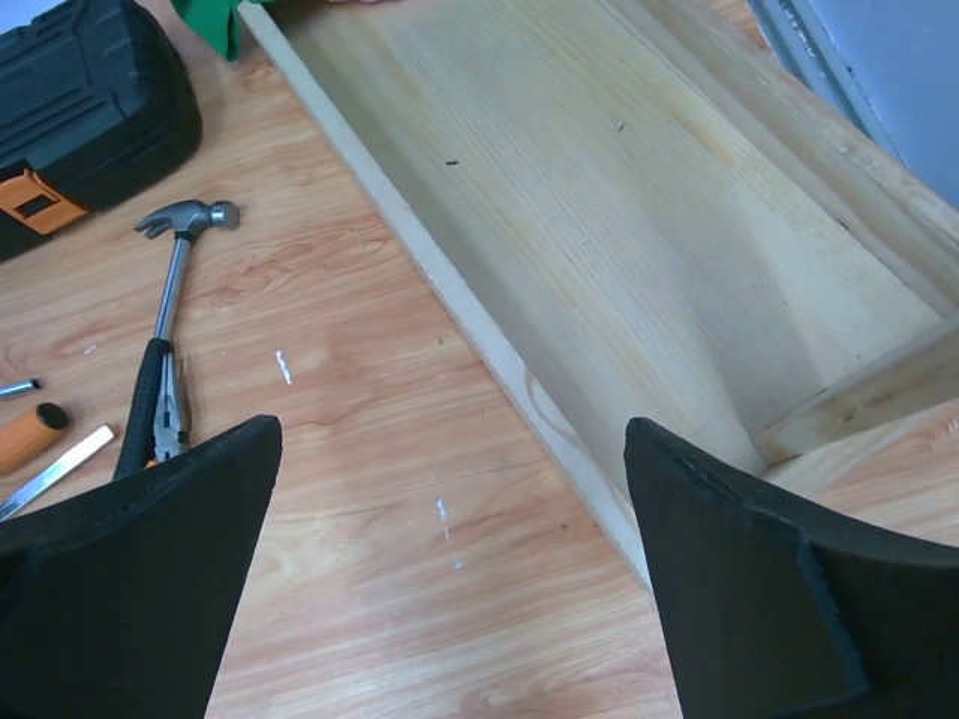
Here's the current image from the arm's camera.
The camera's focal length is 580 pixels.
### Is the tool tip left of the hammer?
no

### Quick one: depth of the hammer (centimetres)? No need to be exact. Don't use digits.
forty-two centimetres

